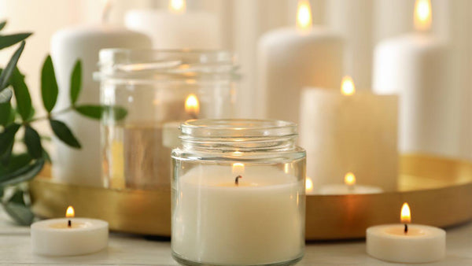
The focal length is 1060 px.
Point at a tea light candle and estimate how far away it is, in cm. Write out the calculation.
Pixel: (406, 241)
Endpoints: (366, 239), (445, 243)
Span in the image = √((445 - 366)² + (243 - 239)²) = 79 px
True span ≈ 4.2 cm
Depth = focal length × true span / span in the image = 1060 × 4.2 / 79 = 56.4 cm
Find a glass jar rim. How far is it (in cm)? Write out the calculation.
Pixel: (165, 64)
Endpoints: (99, 64), (237, 65)
Span in the image = √((237 - 99)² + (65 - 64)²) = 138 px
True span ≈ 8.5 cm
Depth = focal length × true span / span in the image = 1060 × 8.5 / 138 = 65.3 cm
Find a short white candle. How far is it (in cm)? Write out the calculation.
Pixel: (349, 136)
Endpoints: (305, 89), (396, 189)
Span in the image = √((396 - 305)² + (189 - 89)²) = 135 px
True span ≈ 8.7 cm
Depth = focal length × true span / span in the image = 1060 × 8.7 / 135 = 68.3 cm
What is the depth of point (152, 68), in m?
0.647
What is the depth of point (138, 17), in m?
0.776
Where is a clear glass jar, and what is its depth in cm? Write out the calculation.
Pixel: (158, 107)
Endpoints: (103, 181), (205, 52)
Span in the image = √((205 - 103)² + (181 - 52)²) = 164 px
True span ≈ 10.2 cm
Depth = focal length × true span / span in the image = 1060 × 10.2 / 164 = 65.9 cm
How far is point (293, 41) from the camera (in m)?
0.764
